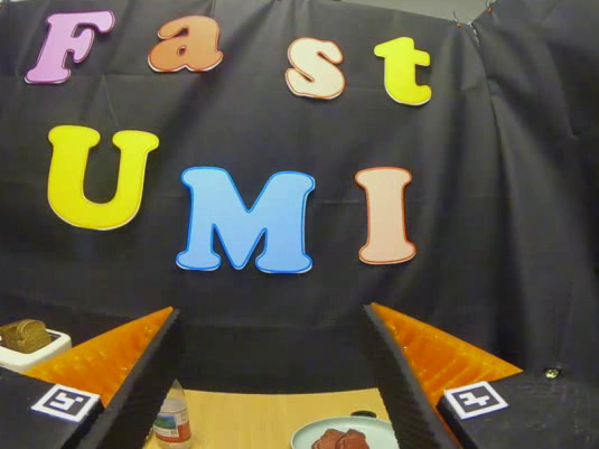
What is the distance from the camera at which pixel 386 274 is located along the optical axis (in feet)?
3.124

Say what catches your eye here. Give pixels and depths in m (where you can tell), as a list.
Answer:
- small bottle (171,417): 0.480 m
- tan table (234,445)
- white dish (43,359)
- pale plate (302,442)

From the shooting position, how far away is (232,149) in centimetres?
93.5

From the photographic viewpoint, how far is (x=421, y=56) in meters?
1.007

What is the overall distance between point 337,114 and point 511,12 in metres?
0.740

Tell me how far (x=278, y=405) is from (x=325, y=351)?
242 millimetres

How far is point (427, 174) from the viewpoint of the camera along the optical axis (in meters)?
0.979

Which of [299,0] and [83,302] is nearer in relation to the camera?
[83,302]

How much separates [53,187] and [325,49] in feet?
3.080

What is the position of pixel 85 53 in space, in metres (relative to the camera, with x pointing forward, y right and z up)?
(0.847, -0.659, 0.569)

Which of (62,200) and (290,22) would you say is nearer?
(62,200)

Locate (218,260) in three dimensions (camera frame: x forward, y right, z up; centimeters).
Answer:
(92.0, -20.5, -11.0)

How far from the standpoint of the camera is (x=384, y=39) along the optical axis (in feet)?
3.289

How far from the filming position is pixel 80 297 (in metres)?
0.867

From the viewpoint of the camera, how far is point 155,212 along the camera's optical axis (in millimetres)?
905

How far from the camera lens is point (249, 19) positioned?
94.8 cm

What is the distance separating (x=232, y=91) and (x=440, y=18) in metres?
0.827
